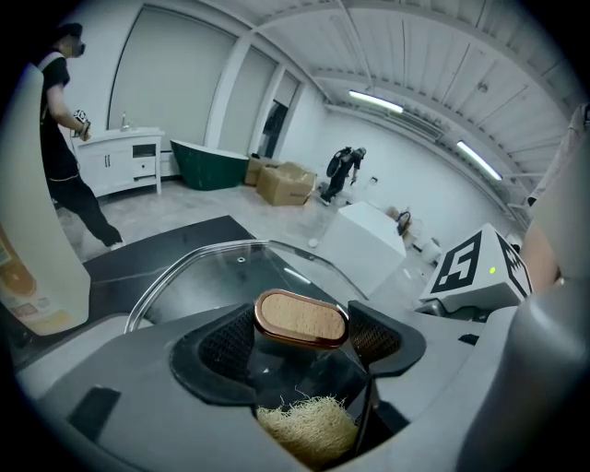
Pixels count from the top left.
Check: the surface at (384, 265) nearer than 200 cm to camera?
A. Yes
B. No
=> A
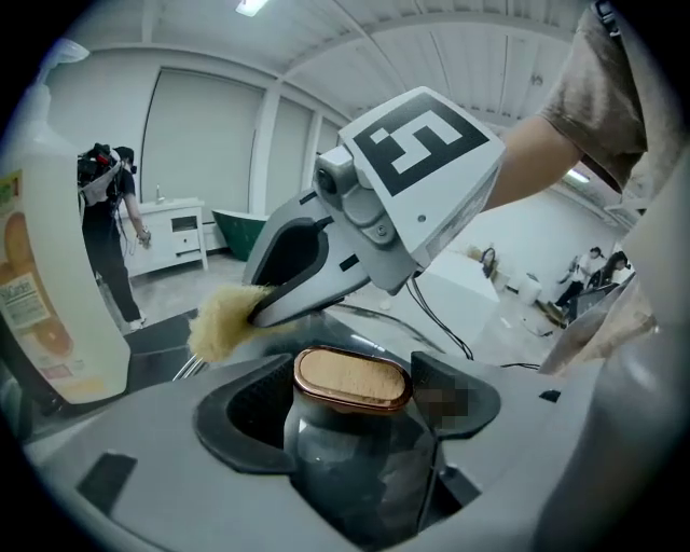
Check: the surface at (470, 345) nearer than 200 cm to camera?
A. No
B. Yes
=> B
